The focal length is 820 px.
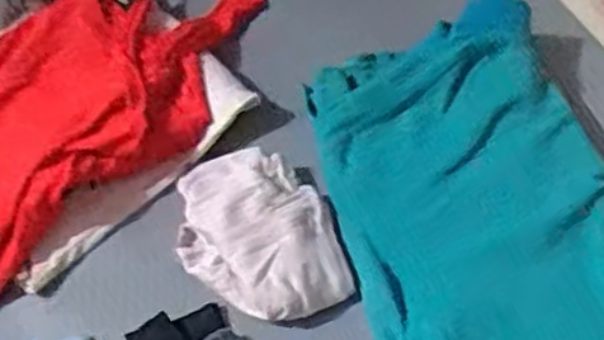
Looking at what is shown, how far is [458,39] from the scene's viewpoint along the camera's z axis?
685 mm

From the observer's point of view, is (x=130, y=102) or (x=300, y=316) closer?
(x=300, y=316)

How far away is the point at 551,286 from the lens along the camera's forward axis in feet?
1.911

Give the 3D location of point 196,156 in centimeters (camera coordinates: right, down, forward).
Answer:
(-8.6, -1.1, 69.3)

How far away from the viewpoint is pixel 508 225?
0.611 meters

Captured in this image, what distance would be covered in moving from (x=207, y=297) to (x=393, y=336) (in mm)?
143

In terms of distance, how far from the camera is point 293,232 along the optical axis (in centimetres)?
61.5

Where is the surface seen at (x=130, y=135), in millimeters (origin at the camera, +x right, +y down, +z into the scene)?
(-134, -28, 670)

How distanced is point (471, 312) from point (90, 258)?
296 millimetres

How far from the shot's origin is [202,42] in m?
0.779

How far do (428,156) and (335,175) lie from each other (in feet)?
0.251

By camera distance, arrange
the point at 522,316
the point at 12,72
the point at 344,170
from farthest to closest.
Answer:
1. the point at 12,72
2. the point at 344,170
3. the point at 522,316

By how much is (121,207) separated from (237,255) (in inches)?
4.87

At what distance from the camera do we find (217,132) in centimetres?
69.2

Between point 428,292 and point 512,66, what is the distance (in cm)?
21.1

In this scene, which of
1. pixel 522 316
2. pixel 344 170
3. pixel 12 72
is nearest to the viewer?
pixel 522 316

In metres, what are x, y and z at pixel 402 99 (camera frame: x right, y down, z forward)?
(0.083, -0.058, 0.672)

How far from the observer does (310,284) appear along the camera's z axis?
0.603 metres

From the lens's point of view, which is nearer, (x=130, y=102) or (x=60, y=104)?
(x=130, y=102)

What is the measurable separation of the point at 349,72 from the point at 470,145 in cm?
13.1

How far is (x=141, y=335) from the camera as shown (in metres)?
0.612

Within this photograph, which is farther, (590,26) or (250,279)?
(590,26)

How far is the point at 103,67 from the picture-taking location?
0.738 metres
